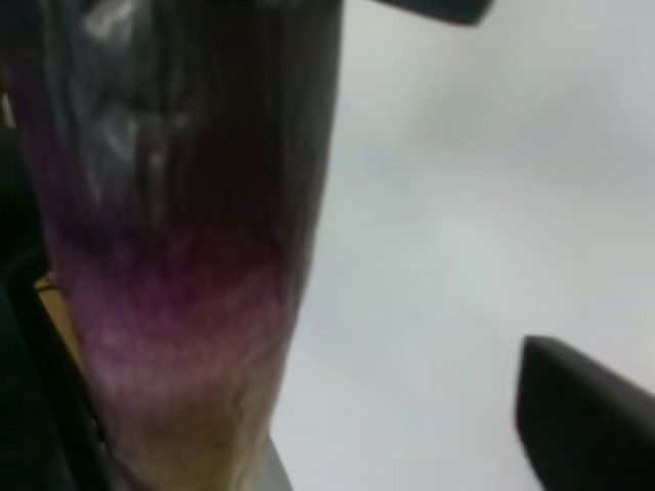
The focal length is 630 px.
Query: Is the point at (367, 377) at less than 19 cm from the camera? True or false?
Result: false
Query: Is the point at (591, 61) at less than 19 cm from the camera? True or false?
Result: false
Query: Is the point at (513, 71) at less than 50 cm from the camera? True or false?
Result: true
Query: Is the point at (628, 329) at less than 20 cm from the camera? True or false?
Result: false
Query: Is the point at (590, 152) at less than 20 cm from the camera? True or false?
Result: false
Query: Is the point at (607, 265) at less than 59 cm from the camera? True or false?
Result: true
